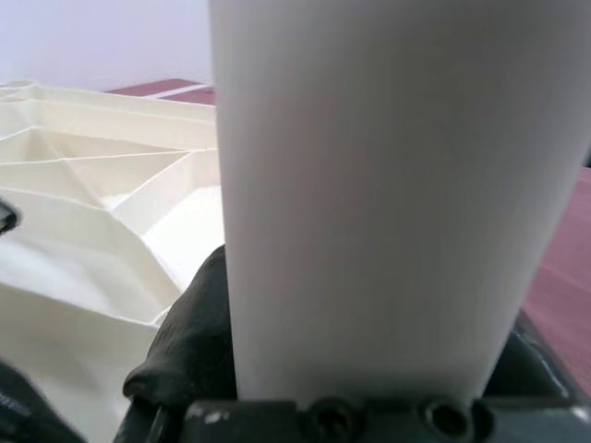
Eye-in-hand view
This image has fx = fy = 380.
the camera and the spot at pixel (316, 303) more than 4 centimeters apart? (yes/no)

yes

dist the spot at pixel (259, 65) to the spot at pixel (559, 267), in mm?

around 244 millimeters

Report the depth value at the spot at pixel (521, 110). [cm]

around 4.6 centimeters

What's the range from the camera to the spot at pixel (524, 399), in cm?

around 5.7 centimeters

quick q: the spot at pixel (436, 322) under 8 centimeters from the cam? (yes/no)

yes

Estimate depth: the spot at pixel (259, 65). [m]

around 0.049 meters

